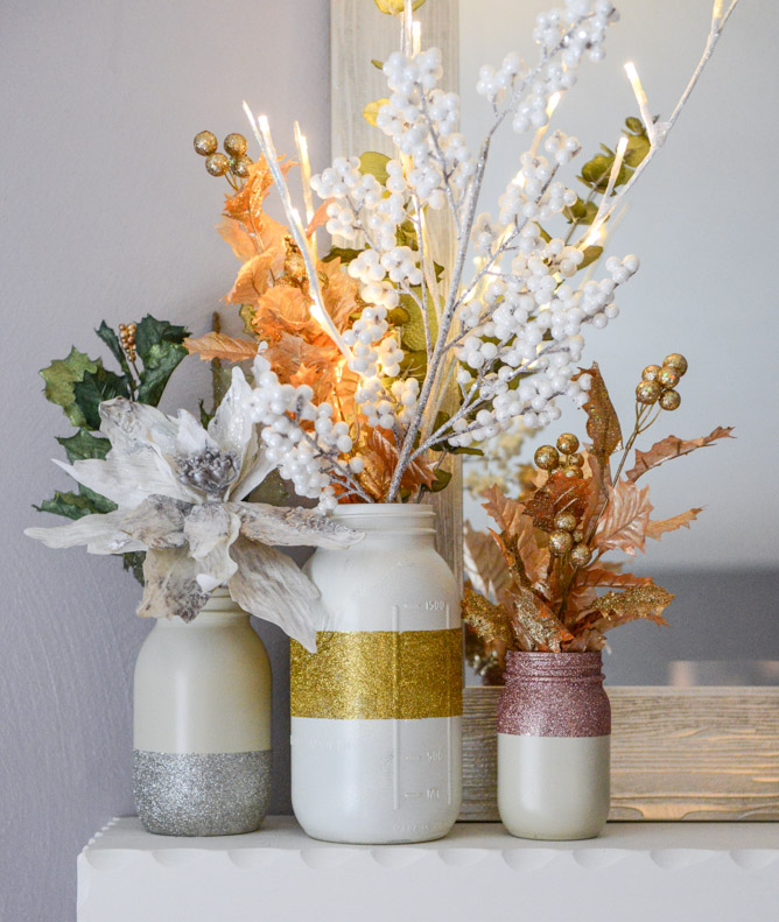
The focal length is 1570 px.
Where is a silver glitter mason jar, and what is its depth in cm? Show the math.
Pixel: (203, 724)
Opposite edges: (198, 833), (217, 589)
Size in the image = √((217 - 198)² + (833 - 589)²) = 245 px
True size ≈ 17.1 cm
Depth = focal length · true size / size in the image = 1570 · 17.1 / 245 = 109.6 cm
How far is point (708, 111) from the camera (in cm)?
124.5
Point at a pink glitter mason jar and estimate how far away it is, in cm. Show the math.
Pixel: (554, 747)
Opposite edges: (554, 654), (554, 838)
Size in the image = 838 - 654 = 184 px
True size ≈ 12.7 cm
Depth = focal length · true size / size in the image = 1570 · 12.7 / 184 = 108.4 cm
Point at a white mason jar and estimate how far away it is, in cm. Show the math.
Pixel: (379, 685)
Opposite edges: (372, 842), (391, 504)
Size in the image = √((391 - 372)² + (842 - 504)²) = 339 px
True size ≈ 23.0 cm
Depth = focal length · true size / size in the image = 1570 · 23.0 / 339 = 106.5 cm
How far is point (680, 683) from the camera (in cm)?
120.6
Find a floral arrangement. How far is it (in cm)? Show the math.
Pixel: (176, 486)
Opposite edges: (67, 358), (314, 649)
Size in the image = √((314 - 67)² + (649 - 358)²) = 382 px
True size ≈ 26.0 cm
Depth = focal length · true size / size in the image = 1570 · 26.0 / 382 = 106.9 cm
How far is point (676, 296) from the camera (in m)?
1.233
